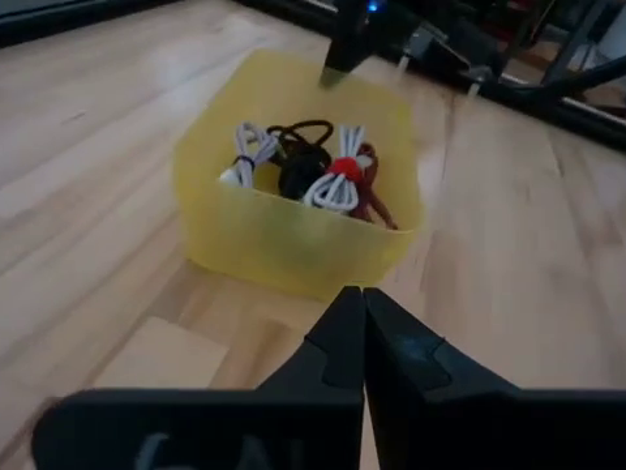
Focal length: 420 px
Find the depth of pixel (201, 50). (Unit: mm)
Close to 459 millimeters.
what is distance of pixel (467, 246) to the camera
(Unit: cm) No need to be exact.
32 centimeters or so.
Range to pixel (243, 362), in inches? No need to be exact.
Its depth is about 8 inches.
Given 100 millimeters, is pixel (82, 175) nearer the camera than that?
No
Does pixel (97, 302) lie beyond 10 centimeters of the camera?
Yes
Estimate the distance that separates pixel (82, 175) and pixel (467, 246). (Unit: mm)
They're about 269 millimeters apart.
